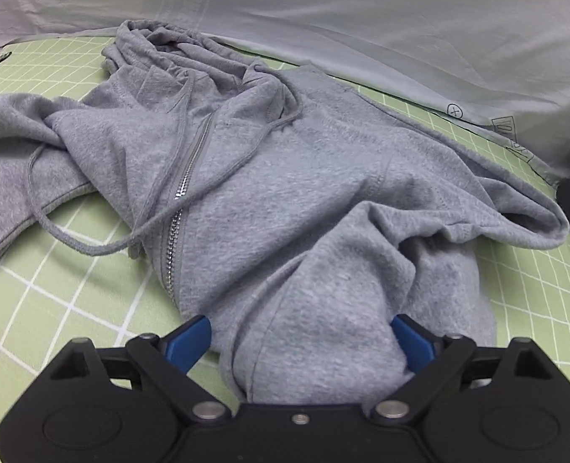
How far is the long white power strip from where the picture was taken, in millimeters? I don't see any long white power strip in this image.
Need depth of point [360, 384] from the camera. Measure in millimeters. 89 mm, roughly.
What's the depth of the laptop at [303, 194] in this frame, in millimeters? I don't see any laptop in this image.
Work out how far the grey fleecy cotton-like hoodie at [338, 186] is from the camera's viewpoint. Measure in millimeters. 147 mm or so.
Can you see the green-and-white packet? nope
